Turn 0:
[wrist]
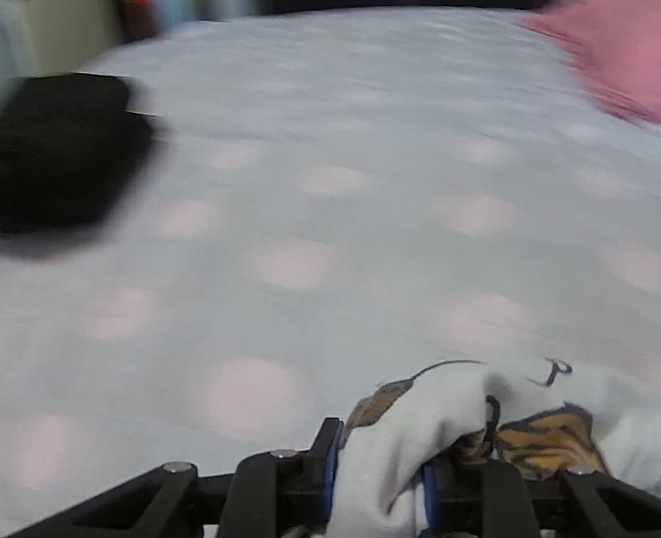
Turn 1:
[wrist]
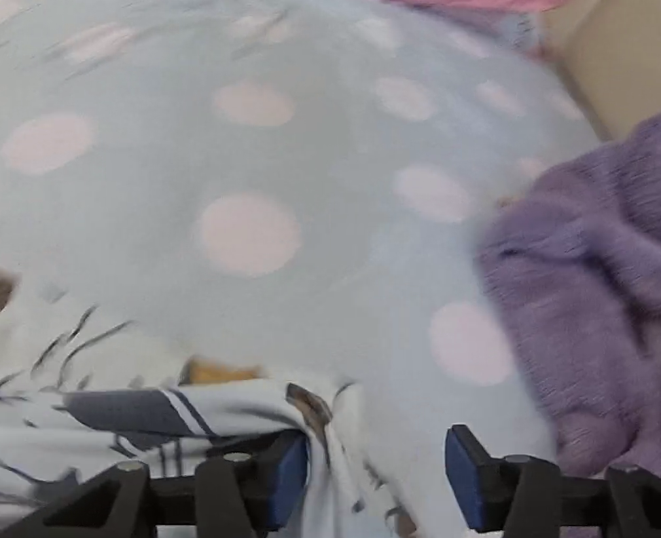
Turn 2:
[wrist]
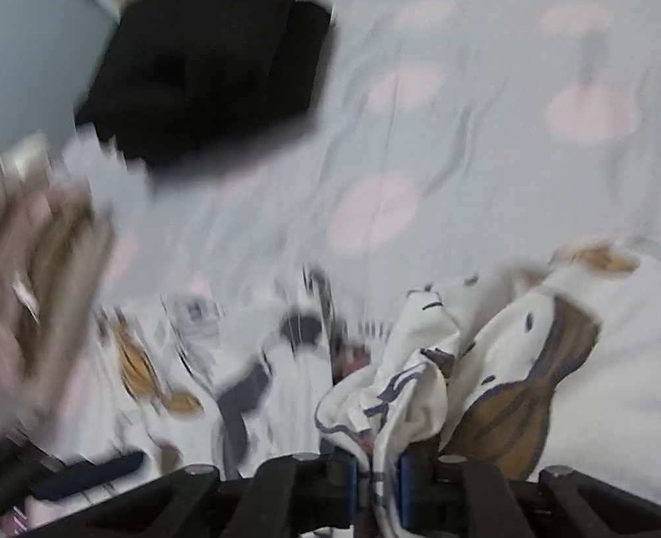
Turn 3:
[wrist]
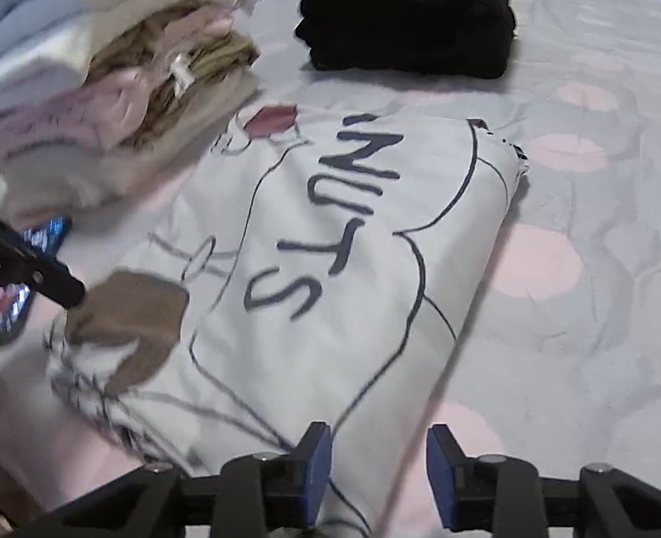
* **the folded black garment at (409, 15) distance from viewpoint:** 47 centimetres
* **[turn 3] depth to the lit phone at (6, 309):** 36 centimetres
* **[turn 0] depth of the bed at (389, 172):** 57 centimetres
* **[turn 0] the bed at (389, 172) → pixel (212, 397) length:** 34 centimetres
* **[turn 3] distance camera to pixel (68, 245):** 42 centimetres
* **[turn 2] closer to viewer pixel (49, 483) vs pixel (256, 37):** pixel (49, 483)
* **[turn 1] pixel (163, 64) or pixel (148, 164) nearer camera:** pixel (148, 164)
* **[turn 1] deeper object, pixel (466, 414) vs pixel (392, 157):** pixel (392, 157)
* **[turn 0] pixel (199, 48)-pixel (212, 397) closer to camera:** pixel (212, 397)
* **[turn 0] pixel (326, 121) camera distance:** 71 centimetres
